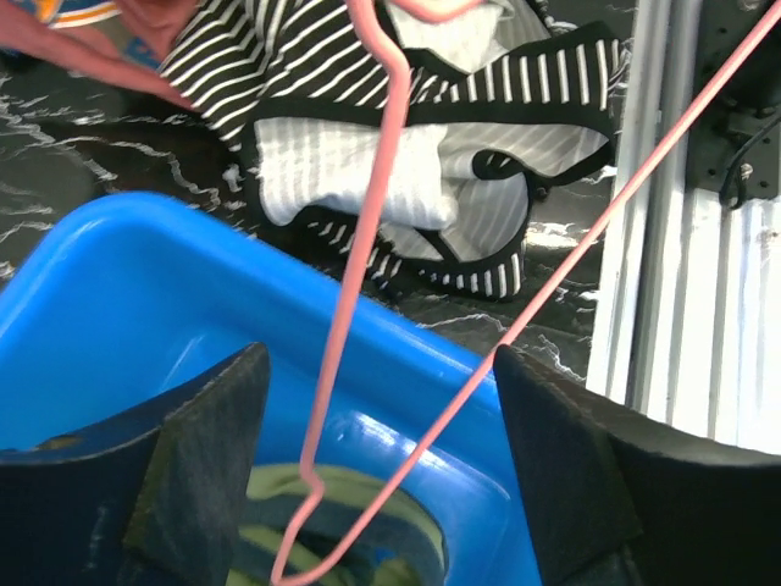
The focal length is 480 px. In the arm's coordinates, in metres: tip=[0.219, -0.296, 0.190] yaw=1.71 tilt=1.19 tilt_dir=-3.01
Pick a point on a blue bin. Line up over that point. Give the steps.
Blue bin: pixel (142, 289)
Where the gripper would land: (383, 404)
Offset right in the image: about -0.134 m
Offset up in the image: about 0.055 m
Image right, in the arm's axes = (cos(yaw), sin(yaw)) = (cos(1.71), sin(1.71)) = (-0.139, 0.990)
Image up, in the arm's axes = (-sin(yaw), cos(yaw)) = (-0.990, -0.139)
Move = offset right * image right + offset up * image up = -0.134 * (-0.139, 0.990) + 0.055 * (-0.990, -0.139) = (-0.036, -0.140) m
Goal = tip + move = (0.219, -0.296) + (-0.036, -0.140) = (0.183, -0.436) m
Distance to move = sqrt((-0.036)^2 + (-0.140)^2) = 0.145 m
Lined up before the move (within 0.02 m)? 0.145 >= 0.02, so no
